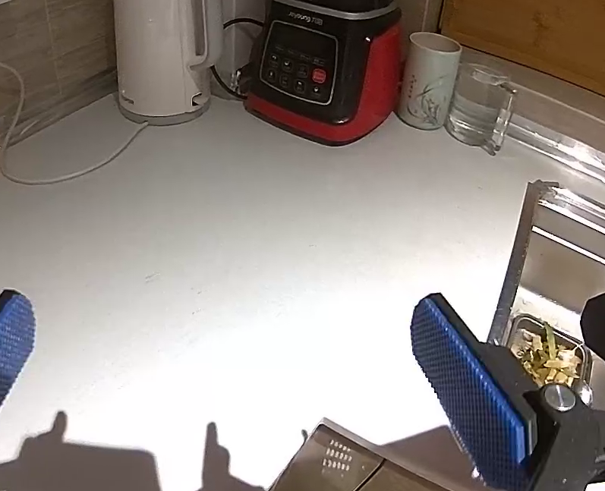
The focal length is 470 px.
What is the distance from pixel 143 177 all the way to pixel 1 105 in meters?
0.26

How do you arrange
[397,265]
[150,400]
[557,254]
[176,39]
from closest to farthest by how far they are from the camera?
[150,400]
[397,265]
[176,39]
[557,254]

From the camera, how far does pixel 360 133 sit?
0.66 metres

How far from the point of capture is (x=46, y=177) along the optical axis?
54.8 centimetres

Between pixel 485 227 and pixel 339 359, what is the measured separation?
0.28 m

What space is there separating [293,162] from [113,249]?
10.59 inches

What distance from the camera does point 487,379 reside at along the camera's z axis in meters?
0.09

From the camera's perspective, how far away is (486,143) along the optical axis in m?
0.70

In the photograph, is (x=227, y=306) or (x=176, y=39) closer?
(x=227, y=306)

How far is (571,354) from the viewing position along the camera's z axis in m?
0.68

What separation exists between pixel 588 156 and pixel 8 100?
0.94m

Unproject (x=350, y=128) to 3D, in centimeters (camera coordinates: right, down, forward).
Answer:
(7.0, -16.2, 64.1)

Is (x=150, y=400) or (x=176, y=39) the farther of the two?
(x=176, y=39)

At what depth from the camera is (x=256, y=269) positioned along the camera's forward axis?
0.48m

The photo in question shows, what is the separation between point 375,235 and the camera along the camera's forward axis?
1.764 feet

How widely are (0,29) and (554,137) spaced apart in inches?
34.71

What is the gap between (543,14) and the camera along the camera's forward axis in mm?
689

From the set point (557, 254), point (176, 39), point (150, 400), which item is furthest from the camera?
point (557, 254)

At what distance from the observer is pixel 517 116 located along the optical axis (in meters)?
0.72

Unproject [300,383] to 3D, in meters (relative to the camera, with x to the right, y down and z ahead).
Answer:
(0.002, 0.120, 0.395)

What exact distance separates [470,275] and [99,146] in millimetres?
517

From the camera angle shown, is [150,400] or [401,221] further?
[401,221]

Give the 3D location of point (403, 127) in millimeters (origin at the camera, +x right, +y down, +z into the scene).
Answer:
(166, -183, 724)
